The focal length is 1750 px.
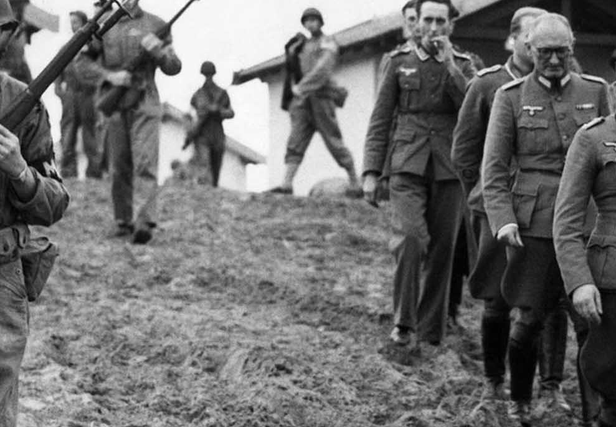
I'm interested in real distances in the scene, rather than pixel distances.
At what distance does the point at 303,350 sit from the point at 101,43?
5219 millimetres

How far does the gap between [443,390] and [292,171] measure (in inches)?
433

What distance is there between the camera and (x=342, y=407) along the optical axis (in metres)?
9.46

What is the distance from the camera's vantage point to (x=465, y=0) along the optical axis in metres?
26.8

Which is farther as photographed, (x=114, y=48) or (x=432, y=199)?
(x=114, y=48)

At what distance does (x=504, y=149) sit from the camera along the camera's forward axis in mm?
9107

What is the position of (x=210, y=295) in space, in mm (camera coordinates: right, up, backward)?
(-725, -609, -13062)

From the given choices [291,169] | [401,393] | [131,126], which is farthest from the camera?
[291,169]

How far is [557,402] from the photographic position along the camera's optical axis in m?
9.81

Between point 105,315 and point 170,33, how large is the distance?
323 cm

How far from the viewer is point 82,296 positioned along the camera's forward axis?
12596 millimetres

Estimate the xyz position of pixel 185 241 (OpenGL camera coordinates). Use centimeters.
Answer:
(-110, -25, -1563)

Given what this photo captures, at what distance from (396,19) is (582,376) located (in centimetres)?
1878

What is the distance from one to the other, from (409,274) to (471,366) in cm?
76

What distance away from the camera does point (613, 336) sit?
7746 mm

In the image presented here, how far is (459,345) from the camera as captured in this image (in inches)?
448

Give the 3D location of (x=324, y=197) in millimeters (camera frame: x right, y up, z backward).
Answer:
(196, 189, -20447)

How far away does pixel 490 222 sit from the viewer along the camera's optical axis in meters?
8.96

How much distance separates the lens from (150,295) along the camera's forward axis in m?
12.9

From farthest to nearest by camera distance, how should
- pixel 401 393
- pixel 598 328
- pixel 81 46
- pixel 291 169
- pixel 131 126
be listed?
pixel 291 169, pixel 131 126, pixel 401 393, pixel 598 328, pixel 81 46

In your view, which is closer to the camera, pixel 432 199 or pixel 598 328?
pixel 598 328

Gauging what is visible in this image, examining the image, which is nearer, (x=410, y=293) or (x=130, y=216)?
(x=410, y=293)

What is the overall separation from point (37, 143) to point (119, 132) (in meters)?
7.93
